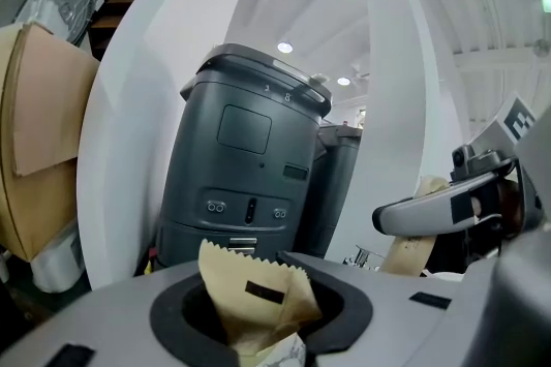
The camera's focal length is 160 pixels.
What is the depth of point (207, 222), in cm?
46.1
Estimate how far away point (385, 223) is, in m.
0.10
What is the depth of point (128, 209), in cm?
43.8
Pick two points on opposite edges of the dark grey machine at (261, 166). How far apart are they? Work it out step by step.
Physical size ≈ 49.6 cm
Edges: (172, 150), (310, 175)
Size in pixels = √((310 − 172)² + (175 − 150)²) = 140 px
